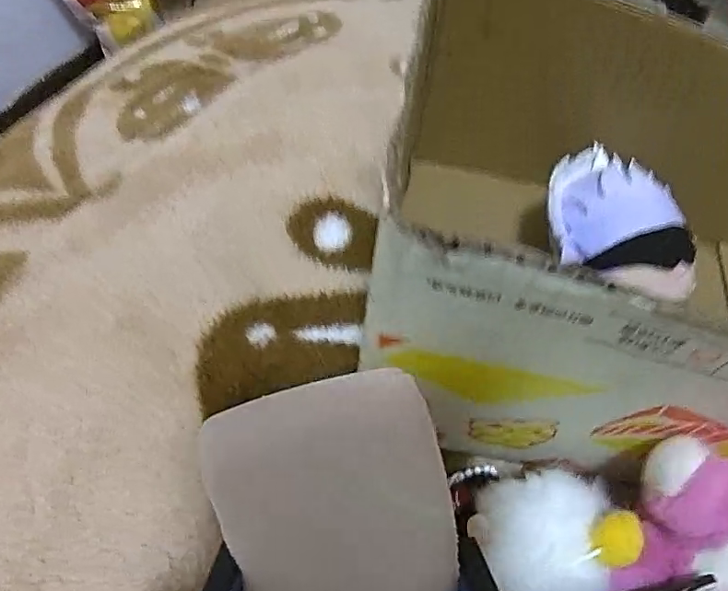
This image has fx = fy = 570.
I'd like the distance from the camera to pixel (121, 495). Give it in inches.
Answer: 7.1 in
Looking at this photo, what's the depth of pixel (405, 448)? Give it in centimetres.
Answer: 10.7 cm
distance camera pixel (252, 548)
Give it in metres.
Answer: 0.098 m
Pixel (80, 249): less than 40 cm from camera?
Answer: yep
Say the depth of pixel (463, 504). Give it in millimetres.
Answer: 164 mm
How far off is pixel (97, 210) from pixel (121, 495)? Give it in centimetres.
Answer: 14.6 cm
